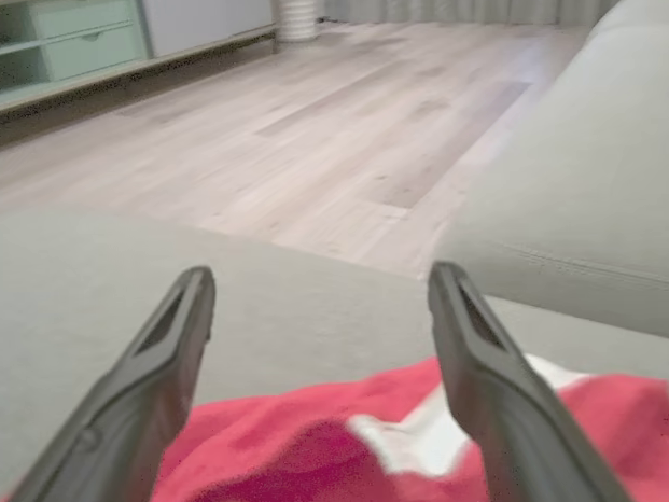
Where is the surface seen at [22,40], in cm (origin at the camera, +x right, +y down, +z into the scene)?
(-113.9, -76.9, 186.3)

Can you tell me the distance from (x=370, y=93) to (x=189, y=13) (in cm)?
93.1

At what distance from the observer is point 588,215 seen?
0.48 metres

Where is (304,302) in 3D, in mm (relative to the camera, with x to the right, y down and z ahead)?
(-20, 34, 350)

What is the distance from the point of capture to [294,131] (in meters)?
1.80

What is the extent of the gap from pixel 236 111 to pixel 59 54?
67.7cm

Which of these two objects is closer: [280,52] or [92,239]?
[92,239]

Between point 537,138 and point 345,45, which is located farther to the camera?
point 345,45

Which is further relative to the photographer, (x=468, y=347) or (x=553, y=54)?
(x=553, y=54)

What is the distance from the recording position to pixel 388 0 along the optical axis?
3.53 metres

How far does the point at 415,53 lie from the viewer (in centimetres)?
272.3

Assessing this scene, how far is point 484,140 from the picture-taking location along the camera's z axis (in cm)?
160.1

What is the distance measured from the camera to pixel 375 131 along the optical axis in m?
1.74

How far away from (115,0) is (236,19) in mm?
703

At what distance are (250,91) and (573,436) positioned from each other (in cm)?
238.1

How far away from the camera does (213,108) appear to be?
2.10 m

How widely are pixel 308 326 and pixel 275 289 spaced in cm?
5.3

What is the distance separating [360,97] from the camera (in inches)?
82.27

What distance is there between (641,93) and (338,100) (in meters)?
1.47

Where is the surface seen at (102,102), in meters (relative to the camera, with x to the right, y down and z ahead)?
(-1.030, -0.659, 2.308)

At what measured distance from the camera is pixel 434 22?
3446 millimetres

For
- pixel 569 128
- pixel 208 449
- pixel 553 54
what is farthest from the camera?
pixel 553 54

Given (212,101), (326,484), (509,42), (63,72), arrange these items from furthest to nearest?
(509,42) → (212,101) → (63,72) → (326,484)
